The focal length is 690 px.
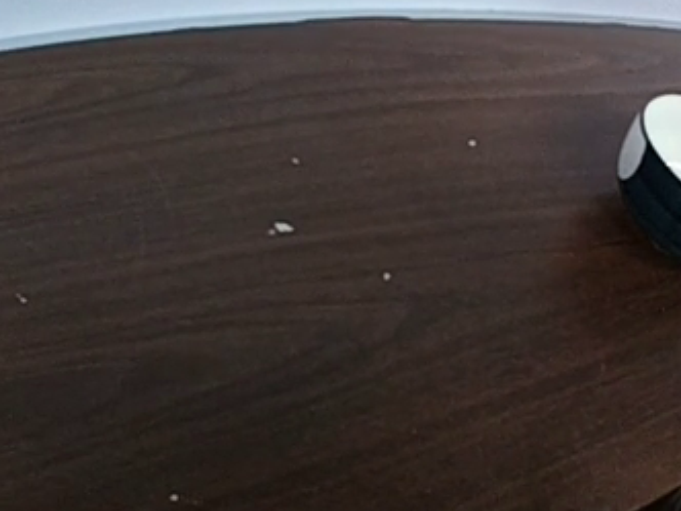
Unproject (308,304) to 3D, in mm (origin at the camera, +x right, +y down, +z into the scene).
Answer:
(-14, 22, 307)

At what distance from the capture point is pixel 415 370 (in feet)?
0.971

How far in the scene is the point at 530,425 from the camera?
288 millimetres

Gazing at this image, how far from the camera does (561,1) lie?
56.9cm

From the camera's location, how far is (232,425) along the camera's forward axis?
26.4 cm

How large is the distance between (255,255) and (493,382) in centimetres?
12.3

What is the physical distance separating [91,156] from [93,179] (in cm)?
1.6

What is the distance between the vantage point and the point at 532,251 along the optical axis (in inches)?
14.05

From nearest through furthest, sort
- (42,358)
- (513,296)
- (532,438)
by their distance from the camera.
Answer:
(42,358)
(532,438)
(513,296)

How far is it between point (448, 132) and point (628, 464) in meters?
0.219

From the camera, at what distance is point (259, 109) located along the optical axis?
0.385m

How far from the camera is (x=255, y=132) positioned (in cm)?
37.2

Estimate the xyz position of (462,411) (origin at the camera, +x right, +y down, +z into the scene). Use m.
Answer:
(0.052, 0.067, 0.287)

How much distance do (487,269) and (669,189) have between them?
0.350 feet

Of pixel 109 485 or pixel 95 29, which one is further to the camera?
pixel 95 29

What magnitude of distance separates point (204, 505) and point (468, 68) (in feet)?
1.105

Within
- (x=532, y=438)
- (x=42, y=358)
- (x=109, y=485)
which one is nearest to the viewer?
(x=109, y=485)

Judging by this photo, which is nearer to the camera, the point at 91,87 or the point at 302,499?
the point at 302,499

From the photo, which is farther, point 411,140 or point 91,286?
point 411,140

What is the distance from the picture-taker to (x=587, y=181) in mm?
407

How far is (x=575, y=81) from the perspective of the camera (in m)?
0.480

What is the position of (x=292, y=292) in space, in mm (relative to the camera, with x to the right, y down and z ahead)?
(-22, 17, 310)

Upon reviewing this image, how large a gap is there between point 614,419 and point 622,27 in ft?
1.336
